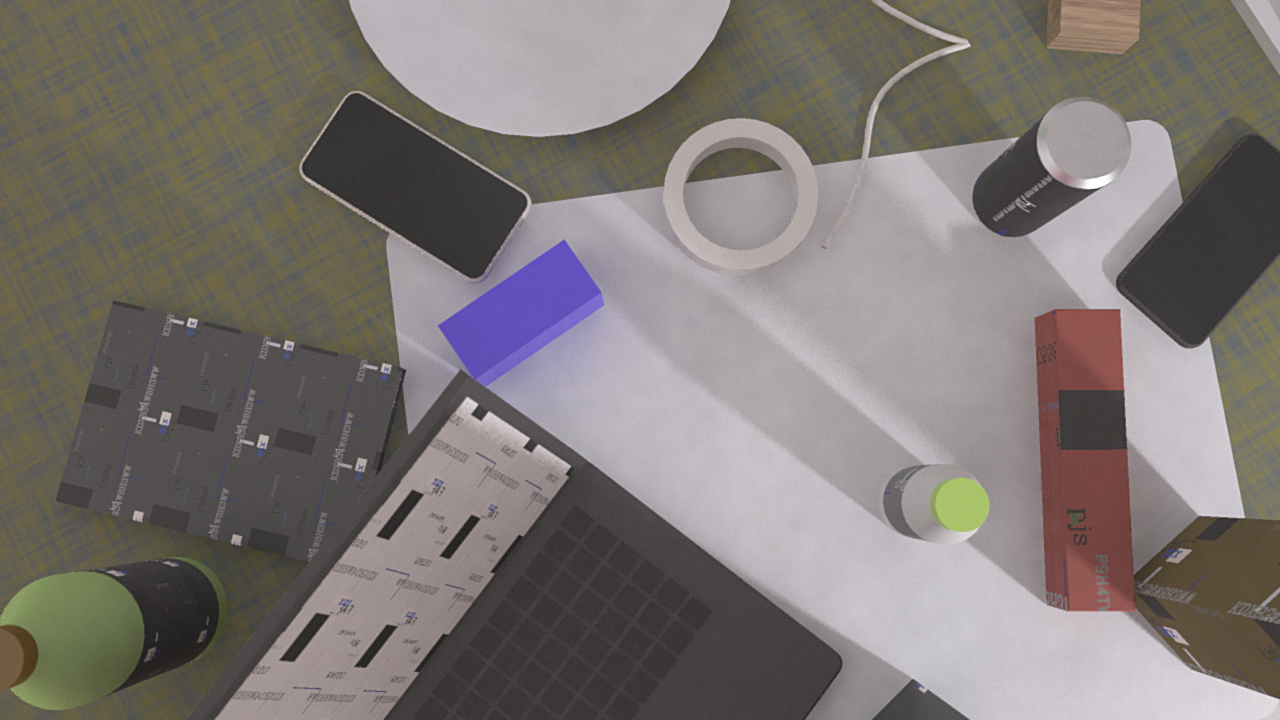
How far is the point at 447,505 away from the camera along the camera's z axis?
610mm

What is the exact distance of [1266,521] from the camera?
656 mm

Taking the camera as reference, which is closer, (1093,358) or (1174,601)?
(1174,601)

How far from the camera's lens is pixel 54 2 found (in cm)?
78.0

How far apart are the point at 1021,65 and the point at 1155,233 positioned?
145 millimetres

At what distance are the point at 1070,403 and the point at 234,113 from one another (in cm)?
58.5

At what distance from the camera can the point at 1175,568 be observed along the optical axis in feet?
2.278

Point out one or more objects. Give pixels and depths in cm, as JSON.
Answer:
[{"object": "bottle", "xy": [933, 503], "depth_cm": 63.3}, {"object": "book", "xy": [227, 432], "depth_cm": 73.6}]

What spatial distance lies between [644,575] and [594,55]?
0.351 metres

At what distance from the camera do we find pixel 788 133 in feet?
2.522

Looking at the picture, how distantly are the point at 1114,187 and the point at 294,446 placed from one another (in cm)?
57.3

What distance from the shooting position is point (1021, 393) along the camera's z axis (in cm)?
74.8

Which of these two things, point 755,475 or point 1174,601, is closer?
point 1174,601

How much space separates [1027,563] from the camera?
0.736 m

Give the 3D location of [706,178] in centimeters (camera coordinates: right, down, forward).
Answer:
(4.5, -12.3, 76.5)

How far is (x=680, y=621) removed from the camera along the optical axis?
72.1 cm

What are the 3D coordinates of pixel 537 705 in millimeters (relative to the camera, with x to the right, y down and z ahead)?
(-65, 219, 715)

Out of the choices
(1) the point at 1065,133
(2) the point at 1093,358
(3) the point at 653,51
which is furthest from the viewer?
(3) the point at 653,51
